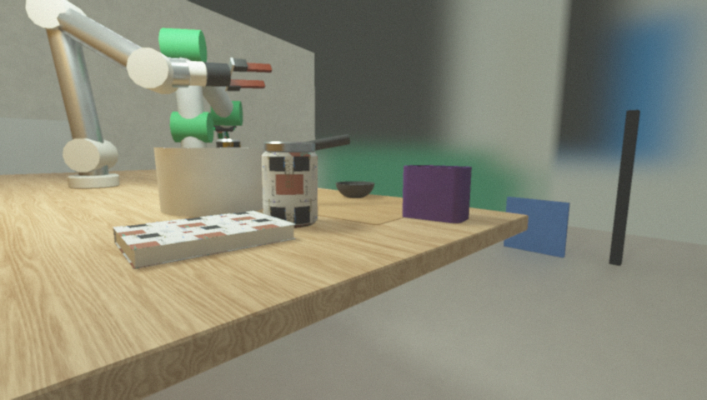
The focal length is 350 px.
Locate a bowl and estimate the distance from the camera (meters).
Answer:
(354, 189), 0.805 meters

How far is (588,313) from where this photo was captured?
80.72 inches

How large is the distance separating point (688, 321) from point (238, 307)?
2651mm

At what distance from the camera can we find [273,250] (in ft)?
1.349

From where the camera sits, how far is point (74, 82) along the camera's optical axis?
0.967 meters

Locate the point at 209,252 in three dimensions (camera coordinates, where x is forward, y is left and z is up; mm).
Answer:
(392, 159, -58)

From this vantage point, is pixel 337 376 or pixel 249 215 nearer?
pixel 249 215

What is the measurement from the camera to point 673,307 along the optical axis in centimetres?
213.5

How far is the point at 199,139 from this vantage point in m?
1.175

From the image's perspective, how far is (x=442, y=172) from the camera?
0.559 m

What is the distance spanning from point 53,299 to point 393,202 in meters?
0.603

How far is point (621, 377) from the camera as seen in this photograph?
1480mm

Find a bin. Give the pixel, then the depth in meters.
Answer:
(437, 192), 0.567 meters

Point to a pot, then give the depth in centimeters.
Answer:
(215, 178), 59.6 centimeters

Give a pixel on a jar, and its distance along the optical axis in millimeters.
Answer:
(290, 182), 508 millimeters

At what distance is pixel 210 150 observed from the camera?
0.586 meters

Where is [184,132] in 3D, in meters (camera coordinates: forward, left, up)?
(1.150, 0.547, 0.220)

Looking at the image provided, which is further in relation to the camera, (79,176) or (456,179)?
(79,176)

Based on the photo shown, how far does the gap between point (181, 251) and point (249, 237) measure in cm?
7.6

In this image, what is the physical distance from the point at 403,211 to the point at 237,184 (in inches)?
11.49

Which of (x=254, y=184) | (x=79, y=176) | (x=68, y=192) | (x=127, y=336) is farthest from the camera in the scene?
(x=79, y=176)
